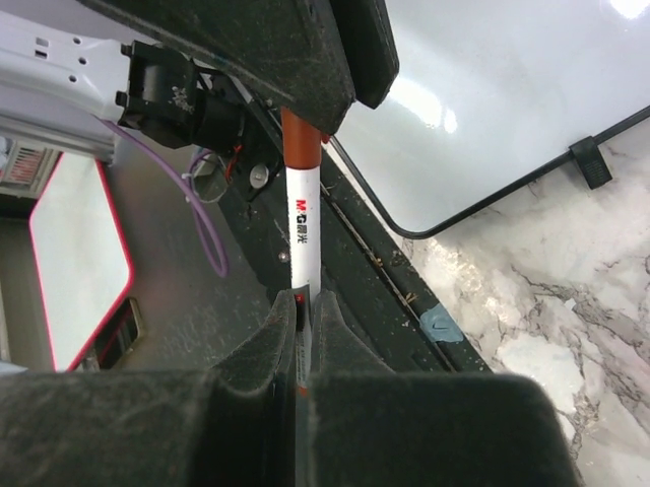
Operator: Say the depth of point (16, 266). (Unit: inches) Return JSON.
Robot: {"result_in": 77.2}
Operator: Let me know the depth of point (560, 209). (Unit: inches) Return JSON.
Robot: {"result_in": 10.7}
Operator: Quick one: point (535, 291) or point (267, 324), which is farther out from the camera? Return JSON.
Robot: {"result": "point (535, 291)"}
